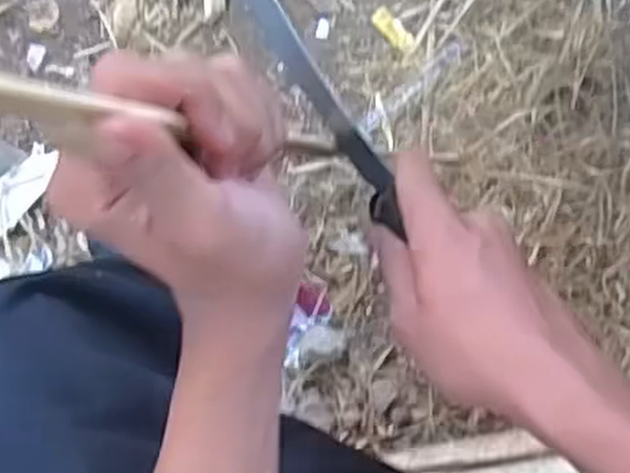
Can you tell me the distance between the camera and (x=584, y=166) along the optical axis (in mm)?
762

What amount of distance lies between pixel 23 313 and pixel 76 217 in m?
0.128

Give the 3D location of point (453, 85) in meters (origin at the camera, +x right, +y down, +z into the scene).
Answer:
(0.137, -0.147, 0.806)

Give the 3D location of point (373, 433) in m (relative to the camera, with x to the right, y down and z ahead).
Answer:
(0.059, 0.194, 0.813)

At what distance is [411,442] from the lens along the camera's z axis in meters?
0.818

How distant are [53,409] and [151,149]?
0.179 meters

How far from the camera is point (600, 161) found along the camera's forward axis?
763 millimetres

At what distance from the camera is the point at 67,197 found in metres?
0.266

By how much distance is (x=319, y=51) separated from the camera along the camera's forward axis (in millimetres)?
852

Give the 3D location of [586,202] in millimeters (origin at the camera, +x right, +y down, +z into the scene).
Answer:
(254, -31, 763)

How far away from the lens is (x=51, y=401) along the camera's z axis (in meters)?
0.361

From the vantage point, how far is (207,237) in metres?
0.254

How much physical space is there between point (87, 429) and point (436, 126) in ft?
1.740

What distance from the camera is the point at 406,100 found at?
81.7cm

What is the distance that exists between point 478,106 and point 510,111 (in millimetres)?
32

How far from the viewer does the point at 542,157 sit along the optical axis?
78.0 cm
